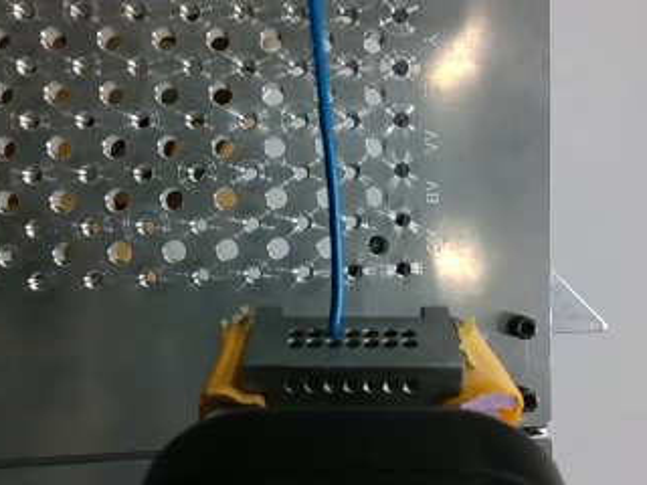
Prompt: farther from camera: the spot at pixel [518, 27] or the black perforated connector block at [354, 358]?
Response: spot at pixel [518, 27]

Prompt: Give me the depth of the spot at pixel [201, 170]. In cm, please. Digits only.
Response: 23.8

Prompt: In this picture, how far from the camera is the spot at pixel [387, 245]? In cm, please. Digits only.
Response: 24.4

Prompt: Would the spot at pixel [59, 296] be farther from the viewpoint than the spot at pixel [257, 340]? Answer yes or no.
Response: Yes

Prompt: What's the straight distance from the spot at pixel [518, 27] over to the spot at pixel [520, 23]? In cm, please. Digits only.
Response: 0.2

Prompt: Distance of the spot at pixel [520, 23] from the lens? In cm, please. Digits only.
Response: 24.6

Prompt: How far back from the lens is the spot at pixel [387, 124]? In cm, please. Digits only.
Response: 24.3

